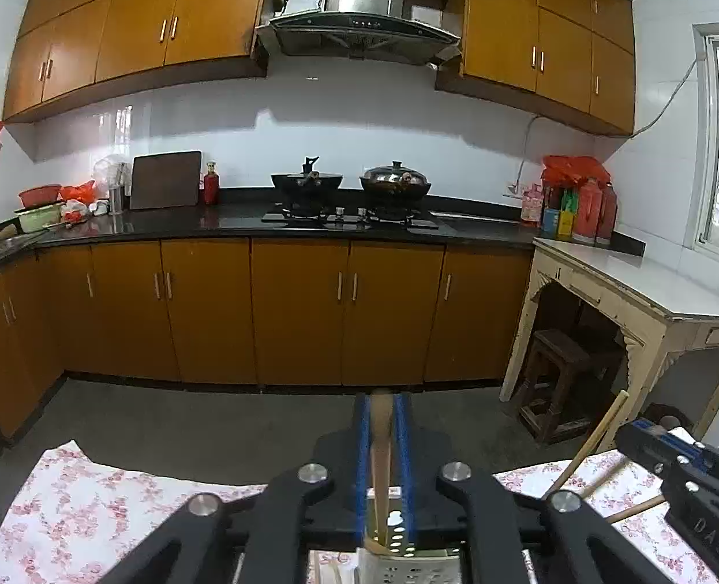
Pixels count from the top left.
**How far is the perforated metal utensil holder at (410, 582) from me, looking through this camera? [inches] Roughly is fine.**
9 inches

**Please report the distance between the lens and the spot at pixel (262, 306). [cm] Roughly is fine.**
139 centimeters

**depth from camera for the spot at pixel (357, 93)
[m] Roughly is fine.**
1.64 meters

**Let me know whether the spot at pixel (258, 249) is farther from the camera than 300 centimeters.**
No

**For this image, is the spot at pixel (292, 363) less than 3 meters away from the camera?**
Yes

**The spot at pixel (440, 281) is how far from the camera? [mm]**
1436 millimeters

